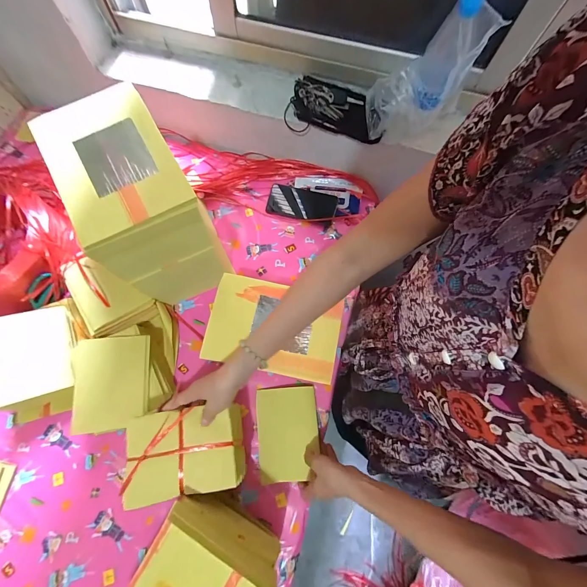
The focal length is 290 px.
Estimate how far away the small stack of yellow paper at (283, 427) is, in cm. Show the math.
Edge pixels: (286, 386), (291, 482)
Physical span: about 18.8 cm
Span in pixels = sqrt((291 - 286)^2 + (482 - 386)^2) = 96 px
Distance from the camera = focal length * physical span / span in pixels = 290 * 18.8 / 96 = 56.8 cm
